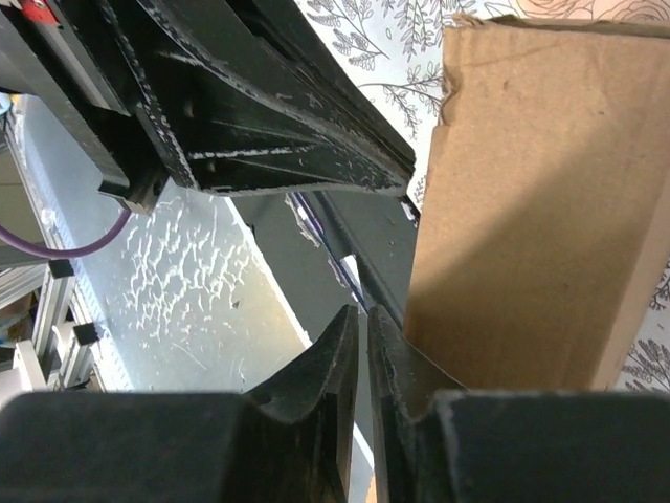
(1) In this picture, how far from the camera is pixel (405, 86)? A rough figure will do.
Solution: 23 cm
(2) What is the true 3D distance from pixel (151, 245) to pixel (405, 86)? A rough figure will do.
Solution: 33 cm
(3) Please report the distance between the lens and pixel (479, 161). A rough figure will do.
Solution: 10 cm
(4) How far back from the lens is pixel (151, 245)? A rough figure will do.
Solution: 46 cm
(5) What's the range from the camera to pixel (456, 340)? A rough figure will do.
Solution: 12 cm
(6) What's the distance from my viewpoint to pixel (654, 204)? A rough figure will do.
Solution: 9 cm
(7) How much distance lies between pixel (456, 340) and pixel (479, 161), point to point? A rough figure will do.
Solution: 5 cm
